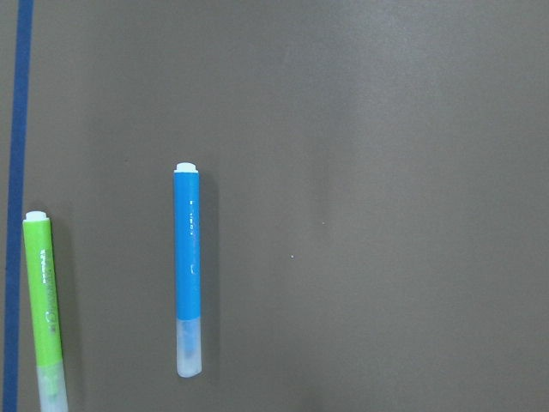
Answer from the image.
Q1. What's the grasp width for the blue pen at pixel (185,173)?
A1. 1.5 cm or so.

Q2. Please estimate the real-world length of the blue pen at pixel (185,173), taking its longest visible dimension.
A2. Probably 13.5 cm.

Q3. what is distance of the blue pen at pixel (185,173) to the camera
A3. Depth: 24.3 cm.

